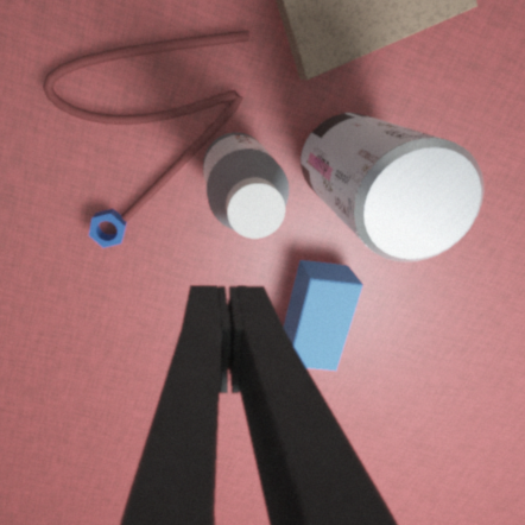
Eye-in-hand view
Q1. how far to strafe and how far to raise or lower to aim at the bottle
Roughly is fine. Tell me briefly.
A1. Roughly 15 millimeters to the right and 19 millimeters up.

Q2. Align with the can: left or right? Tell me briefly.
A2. Right, no doubt.

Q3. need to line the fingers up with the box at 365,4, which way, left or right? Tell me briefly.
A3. Hmm, right.

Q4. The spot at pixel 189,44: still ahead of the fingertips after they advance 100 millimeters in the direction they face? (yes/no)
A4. Yes.

